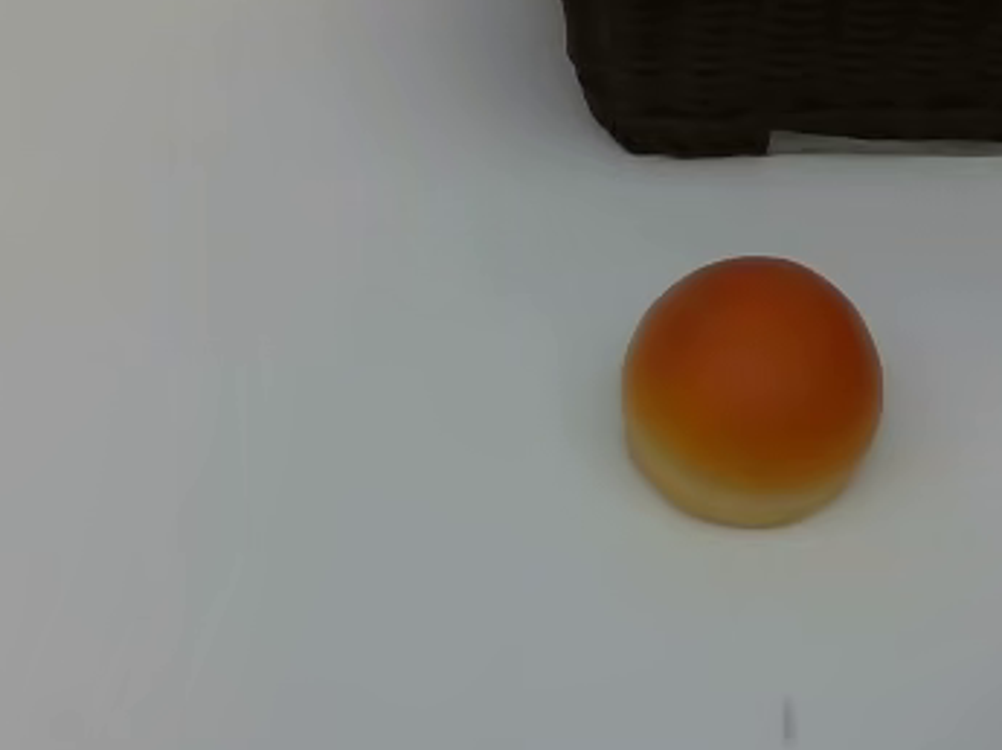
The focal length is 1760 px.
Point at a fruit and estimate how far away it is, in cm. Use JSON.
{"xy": [753, 390], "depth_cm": 42.4}
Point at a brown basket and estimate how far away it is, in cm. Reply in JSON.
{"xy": [988, 42], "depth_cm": 48.3}
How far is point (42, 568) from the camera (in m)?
0.44
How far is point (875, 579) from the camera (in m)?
0.44
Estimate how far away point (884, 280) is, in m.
0.50
